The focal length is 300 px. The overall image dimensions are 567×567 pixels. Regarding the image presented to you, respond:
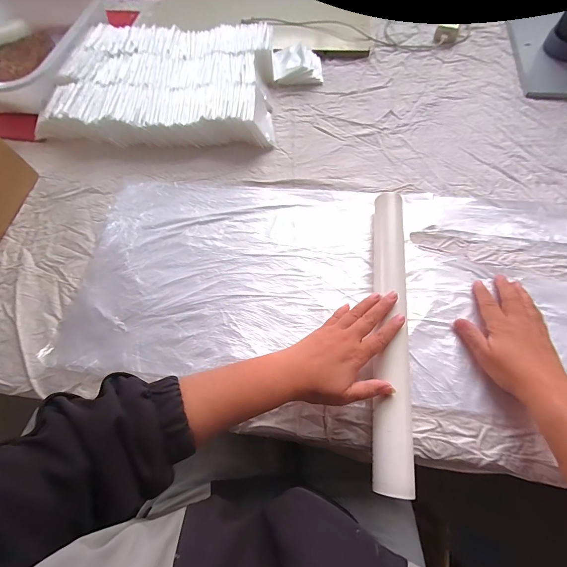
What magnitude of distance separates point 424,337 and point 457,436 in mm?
111

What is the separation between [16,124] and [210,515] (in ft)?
2.676

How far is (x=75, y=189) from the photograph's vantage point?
499 mm

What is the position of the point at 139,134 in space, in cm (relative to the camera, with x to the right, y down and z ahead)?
(-24.4, -25.3, 51.5)

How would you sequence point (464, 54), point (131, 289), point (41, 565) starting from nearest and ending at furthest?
point (41, 565)
point (131, 289)
point (464, 54)

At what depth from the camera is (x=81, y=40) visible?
58.3cm

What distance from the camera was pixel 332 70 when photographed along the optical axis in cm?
61.5

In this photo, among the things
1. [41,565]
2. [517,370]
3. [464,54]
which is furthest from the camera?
[464,54]

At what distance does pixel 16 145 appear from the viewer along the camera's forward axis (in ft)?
1.864

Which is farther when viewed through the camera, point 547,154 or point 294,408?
point 547,154

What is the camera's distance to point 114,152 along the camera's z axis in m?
0.543

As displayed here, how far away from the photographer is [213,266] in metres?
0.437

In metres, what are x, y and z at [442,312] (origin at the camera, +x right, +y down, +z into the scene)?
(0.203, 0.036, 0.388)

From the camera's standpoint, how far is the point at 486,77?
585mm

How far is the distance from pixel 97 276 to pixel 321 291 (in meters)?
0.320

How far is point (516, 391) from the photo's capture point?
0.312m

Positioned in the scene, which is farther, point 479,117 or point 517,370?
point 479,117

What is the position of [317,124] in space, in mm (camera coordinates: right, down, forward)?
(62, -290, 552)

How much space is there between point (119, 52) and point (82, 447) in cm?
67.6

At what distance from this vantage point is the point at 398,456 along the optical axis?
0.294 metres

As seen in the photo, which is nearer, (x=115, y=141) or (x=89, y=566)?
(x=89, y=566)

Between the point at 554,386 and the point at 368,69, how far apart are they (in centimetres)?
62.4

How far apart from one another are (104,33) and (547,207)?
0.847 m
